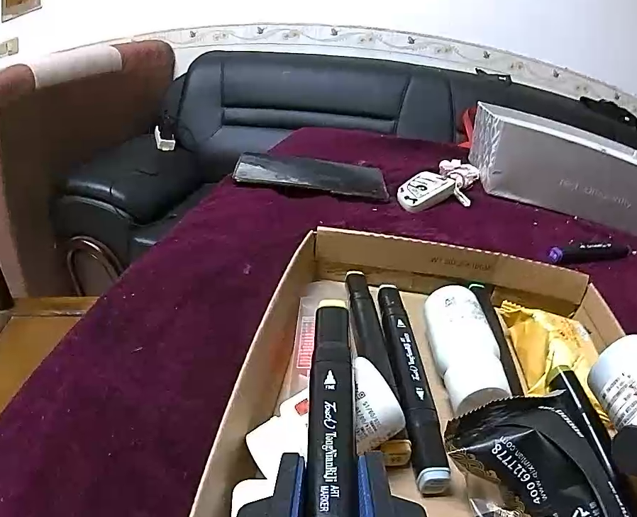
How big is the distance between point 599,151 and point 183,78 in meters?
1.456

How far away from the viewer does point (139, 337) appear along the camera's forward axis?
22.4 centimetres

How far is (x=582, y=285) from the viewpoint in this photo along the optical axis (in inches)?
10.45

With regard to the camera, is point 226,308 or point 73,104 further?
point 73,104

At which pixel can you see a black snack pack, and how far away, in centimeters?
(552, 488), 12.1 centimeters

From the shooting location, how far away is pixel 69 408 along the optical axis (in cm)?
17.5

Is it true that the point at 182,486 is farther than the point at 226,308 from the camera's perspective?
No

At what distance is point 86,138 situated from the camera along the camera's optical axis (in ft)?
3.970

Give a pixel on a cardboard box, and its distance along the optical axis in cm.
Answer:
[267, 365], 18.9 cm

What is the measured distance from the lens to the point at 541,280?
272mm

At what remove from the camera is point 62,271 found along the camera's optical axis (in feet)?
3.971

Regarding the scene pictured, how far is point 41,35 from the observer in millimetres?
1620

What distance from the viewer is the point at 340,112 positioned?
1.447 meters

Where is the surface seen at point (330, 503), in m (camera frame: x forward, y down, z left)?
(0.094, 0.059, -0.003)

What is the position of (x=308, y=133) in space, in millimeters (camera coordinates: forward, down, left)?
(666, -198, 15)

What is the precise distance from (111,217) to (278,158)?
818mm

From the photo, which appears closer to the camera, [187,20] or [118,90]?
[118,90]

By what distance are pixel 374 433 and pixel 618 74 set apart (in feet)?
6.346

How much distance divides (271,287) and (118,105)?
136.2cm
